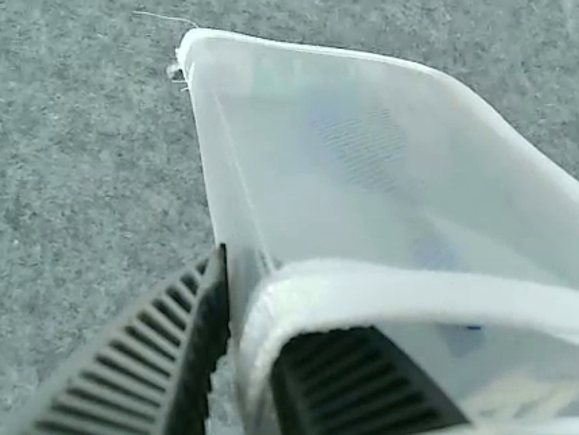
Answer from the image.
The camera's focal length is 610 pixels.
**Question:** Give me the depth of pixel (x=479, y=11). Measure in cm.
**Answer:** Around 36.9cm.

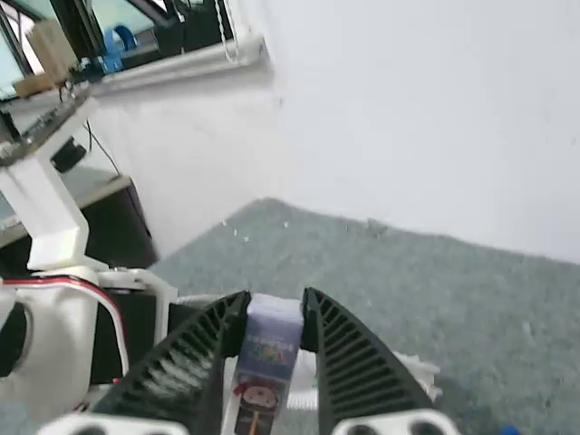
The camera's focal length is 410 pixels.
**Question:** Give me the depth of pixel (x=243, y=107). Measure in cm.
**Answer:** Around 72.8cm.

